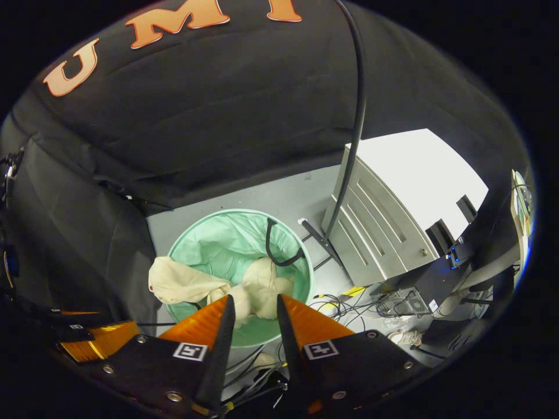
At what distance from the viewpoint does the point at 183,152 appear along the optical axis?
2.641ft

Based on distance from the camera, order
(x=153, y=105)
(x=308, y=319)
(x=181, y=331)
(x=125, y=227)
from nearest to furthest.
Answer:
(x=181, y=331) → (x=308, y=319) → (x=153, y=105) → (x=125, y=227)

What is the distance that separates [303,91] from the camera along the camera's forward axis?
0.715m

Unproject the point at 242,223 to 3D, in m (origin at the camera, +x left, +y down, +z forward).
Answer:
(0.121, 0.053, 0.598)

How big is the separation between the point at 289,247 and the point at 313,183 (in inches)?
32.39

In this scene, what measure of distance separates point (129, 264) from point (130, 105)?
101.2cm

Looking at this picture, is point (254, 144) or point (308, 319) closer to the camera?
point (308, 319)

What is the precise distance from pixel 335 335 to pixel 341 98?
1.101 m

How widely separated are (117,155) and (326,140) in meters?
1.192

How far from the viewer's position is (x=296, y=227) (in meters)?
1.101

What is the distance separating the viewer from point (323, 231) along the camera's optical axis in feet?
3.521

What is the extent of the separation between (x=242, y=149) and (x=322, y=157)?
55.3 centimetres

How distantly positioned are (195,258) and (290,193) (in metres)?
0.788

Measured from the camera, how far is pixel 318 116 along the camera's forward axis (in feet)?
2.894

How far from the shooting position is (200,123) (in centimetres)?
70.2

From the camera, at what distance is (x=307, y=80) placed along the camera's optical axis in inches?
26.21

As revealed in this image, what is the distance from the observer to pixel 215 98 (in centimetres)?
61.5

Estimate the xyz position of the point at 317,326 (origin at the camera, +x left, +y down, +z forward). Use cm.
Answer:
(-2.5, 7.5, 8.5)

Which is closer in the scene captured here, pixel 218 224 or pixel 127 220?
pixel 218 224

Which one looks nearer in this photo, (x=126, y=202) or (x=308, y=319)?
(x=308, y=319)

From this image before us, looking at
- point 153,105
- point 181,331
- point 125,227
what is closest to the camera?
point 181,331

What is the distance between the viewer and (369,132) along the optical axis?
1.097m

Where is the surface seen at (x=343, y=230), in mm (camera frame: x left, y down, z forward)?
(-286, 103, 780)
